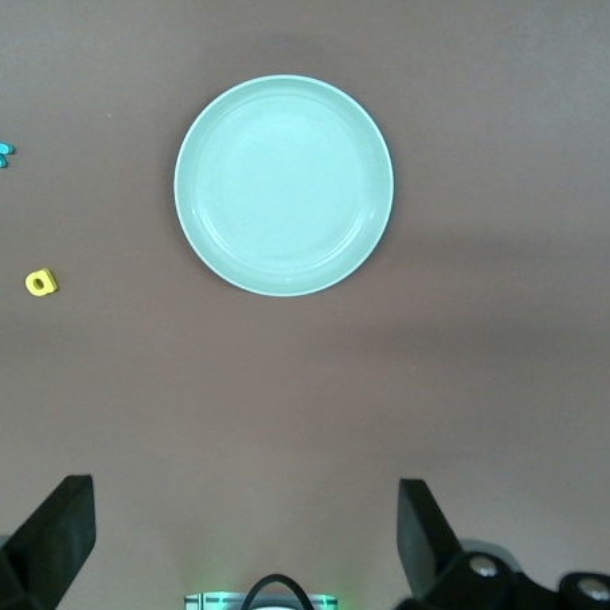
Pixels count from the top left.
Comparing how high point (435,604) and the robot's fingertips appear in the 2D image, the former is lower.
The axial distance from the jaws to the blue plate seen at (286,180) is 34 centimeters.
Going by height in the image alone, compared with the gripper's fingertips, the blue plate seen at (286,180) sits higher.
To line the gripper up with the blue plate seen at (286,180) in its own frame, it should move 2 centimeters right and 14 centimeters up.
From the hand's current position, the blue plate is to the right.
